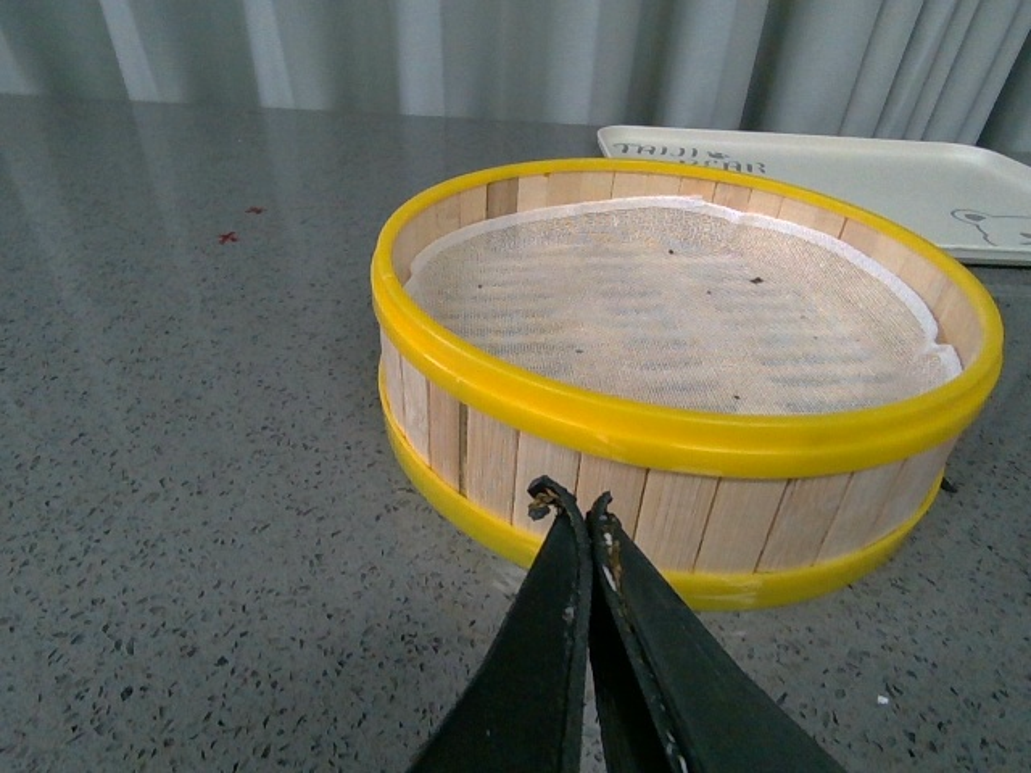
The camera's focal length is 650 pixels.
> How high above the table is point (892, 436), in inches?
roughly 2.3 inches
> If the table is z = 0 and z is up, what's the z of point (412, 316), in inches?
roughly 2.6 inches
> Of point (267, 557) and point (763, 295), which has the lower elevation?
point (267, 557)
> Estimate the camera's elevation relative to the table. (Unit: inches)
roughly 6.1 inches
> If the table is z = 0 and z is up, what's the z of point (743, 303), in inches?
roughly 1.1 inches
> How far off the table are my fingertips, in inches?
roughly 3.1 inches
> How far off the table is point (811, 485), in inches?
roughly 1.9 inches
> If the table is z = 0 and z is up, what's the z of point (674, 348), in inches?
roughly 1.1 inches
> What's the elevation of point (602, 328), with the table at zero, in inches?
roughly 1.1 inches
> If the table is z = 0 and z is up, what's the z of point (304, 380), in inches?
roughly 0.0 inches
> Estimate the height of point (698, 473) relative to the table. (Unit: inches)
roughly 2.1 inches
